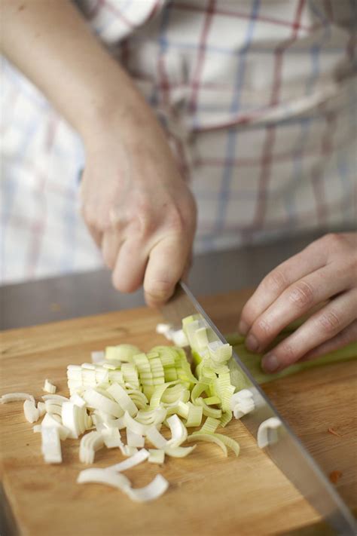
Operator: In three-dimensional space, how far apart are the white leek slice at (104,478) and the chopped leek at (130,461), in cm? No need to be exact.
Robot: roughly 2 cm
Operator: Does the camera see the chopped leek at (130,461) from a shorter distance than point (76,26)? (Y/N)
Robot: Y
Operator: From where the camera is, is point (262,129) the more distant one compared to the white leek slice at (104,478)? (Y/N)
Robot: Y
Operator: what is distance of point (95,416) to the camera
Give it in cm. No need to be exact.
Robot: roughly 54 cm
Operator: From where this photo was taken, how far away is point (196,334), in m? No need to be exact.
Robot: roughly 0.58 m
